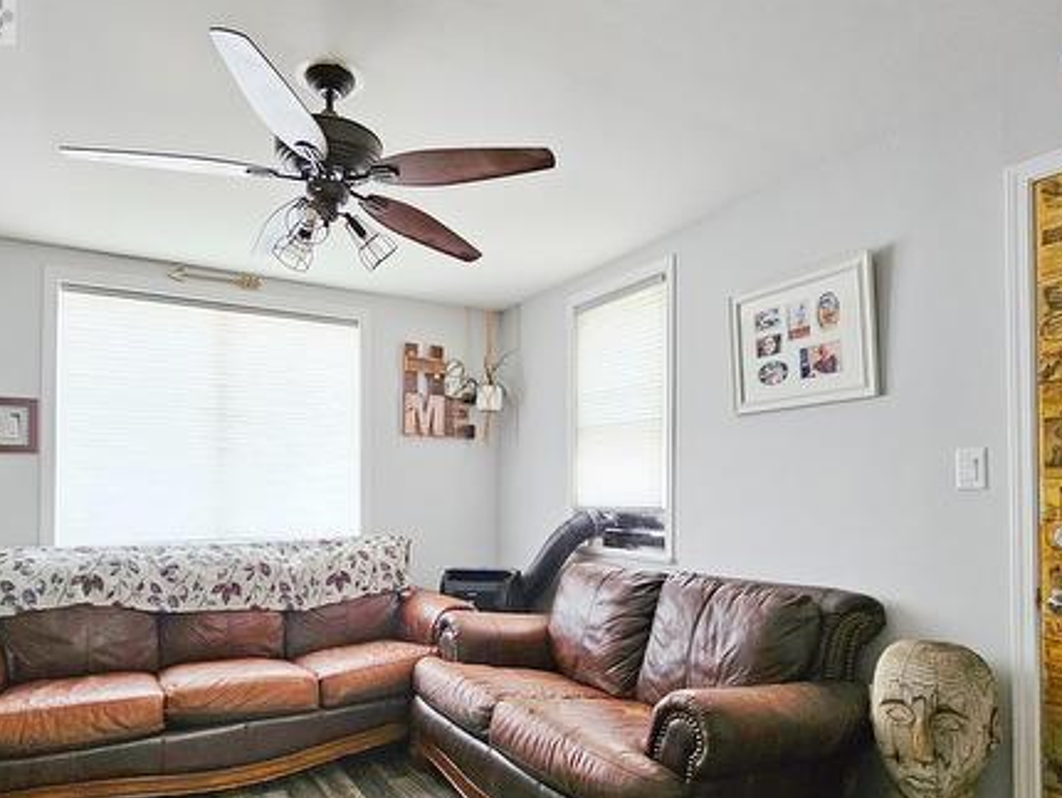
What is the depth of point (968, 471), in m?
2.094
